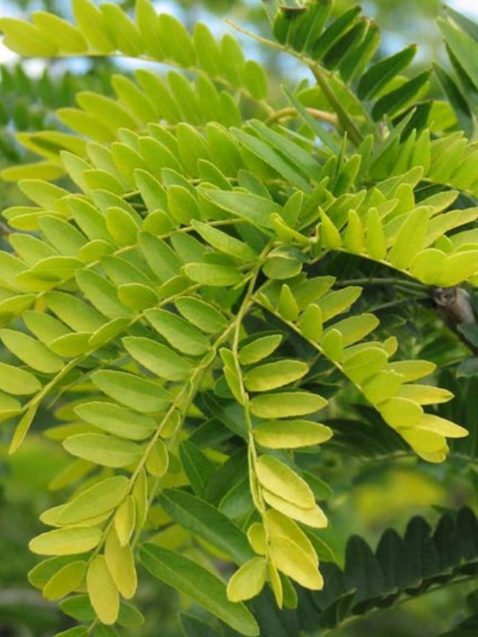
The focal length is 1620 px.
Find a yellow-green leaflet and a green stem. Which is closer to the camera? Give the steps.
Yellow-green leaflet: pixel (117, 420), depth ≈ 49.3 cm
Green stem: pixel (383, 283), depth ≈ 55.7 cm
Compare the depths: 49.3 < 55.7
Closer: yellow-green leaflet
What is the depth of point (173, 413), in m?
0.503
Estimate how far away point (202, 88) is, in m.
0.630
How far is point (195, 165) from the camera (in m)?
0.541
